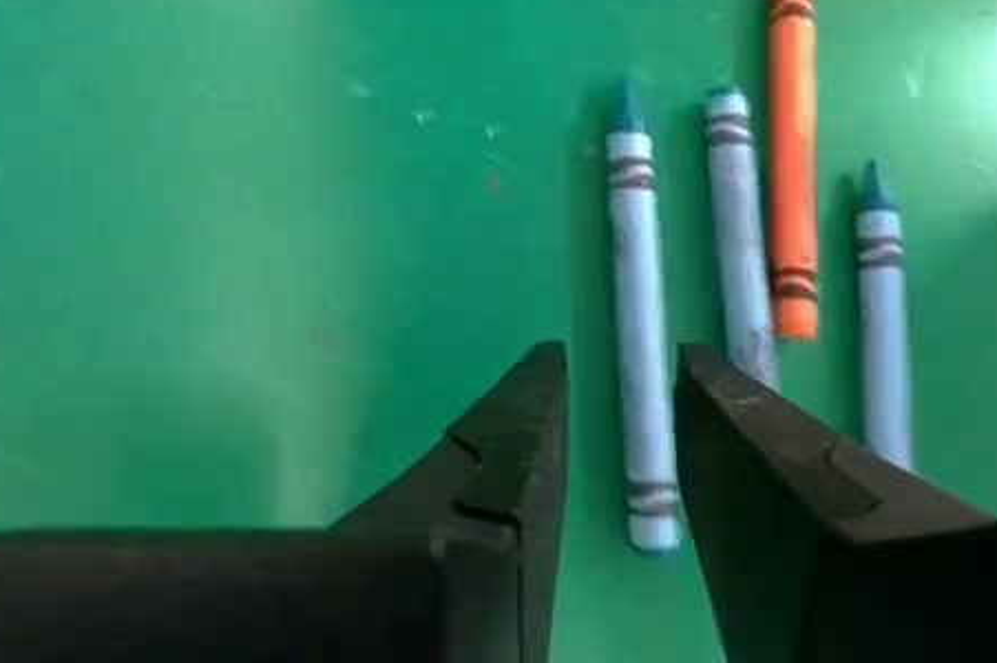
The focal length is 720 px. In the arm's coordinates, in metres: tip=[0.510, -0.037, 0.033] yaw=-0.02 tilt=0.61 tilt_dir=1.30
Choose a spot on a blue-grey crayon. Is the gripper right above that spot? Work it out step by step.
Blue-grey crayon: at (646, 409)
Spot straight below the gripper: (594, 390)
Gap right in the image ≈ 0.008 m
Gap up in the image ≈ -0.004 m
Image right, in the arm's axes = (cos(yaw), sin(yaw)) = (cos(-0.02), sin(-0.02)) = (1.000, -0.020)
Image up, in the arm's axes = (-sin(yaw), cos(yaw)) = (0.020, 1.000)
Move = gap right × image right + gap up × image up = 0.008 × (1.000, -0.020) + (-0.004) × (0.020, 1.000) = (0.008, -0.004) m
Target = tip + move = (0.510, -0.037) + (0.008, -0.004) = (0.518, -0.041) m
Distance to move = √(0.008² + (-0.004)²) = 0.009 m
Lined up (within 0.02 m)? 0.009 < 0.02, so yes
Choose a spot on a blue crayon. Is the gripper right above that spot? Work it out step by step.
Blue crayon: at (726, 107)
Spot straight below the gripper: (594, 390)
Gap right in the image ≈ 0.025 m
Gap up in the image ≈ 0.057 m
Image right, in the arm's axes = (cos(yaw), sin(yaw)) = (cos(-0.02), sin(-0.02)) = (1.000, -0.020)
Image up, in the arm's axes = (-sin(yaw), cos(yaw)) = (0.020, 1.000)
Move = gap right × image right + gap up × image up = 0.025 × (1.000, -0.020) + 0.057 × (0.020, 1.000) = (0.026, 0.057) m
Target = tip + move = (0.510, -0.037) + (0.026, 0.057) = (0.536, 0.020) m
Distance to move = √(0.026² + 0.057²) = 0.063 m
Lined up (within 0.02 m)? 0.063 ≥ 0.02, so no
